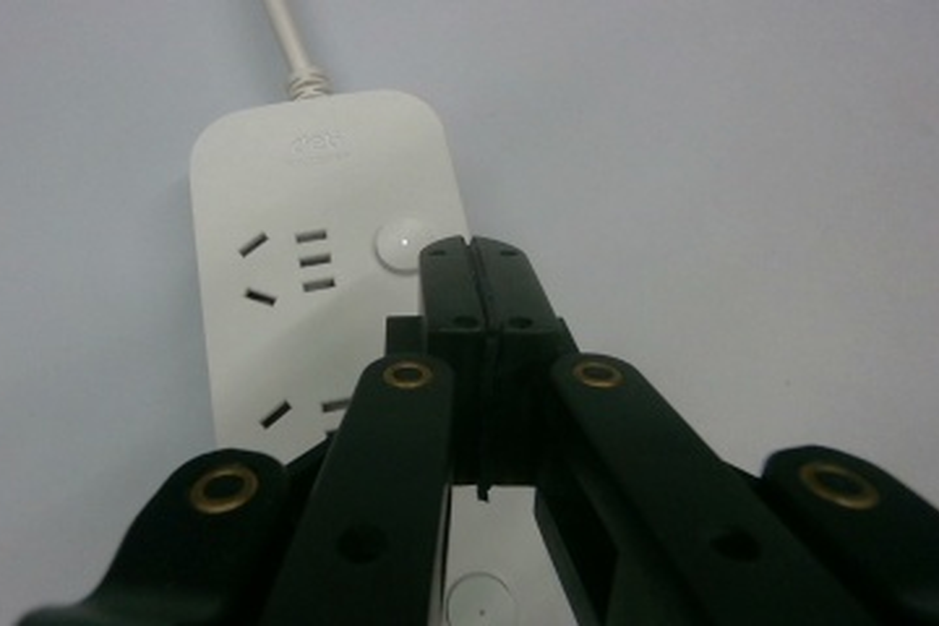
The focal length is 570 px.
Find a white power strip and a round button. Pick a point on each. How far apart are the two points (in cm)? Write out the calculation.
White power strip: at (324, 189), depth ≈ 14.8 cm
Round button: at (405, 236), depth ≈ 14.5 cm
Gap in the image plane ≈ 2.5 cm
Depth gap = 14.8 - 14.5 = 0.3 cm
Total distance = √(gap in the image plane² + depth gap²) = √(2.5² + 0.3²) = 2.5 cm
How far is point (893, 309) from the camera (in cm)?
17.7
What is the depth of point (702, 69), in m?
0.200
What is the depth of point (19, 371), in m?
0.159
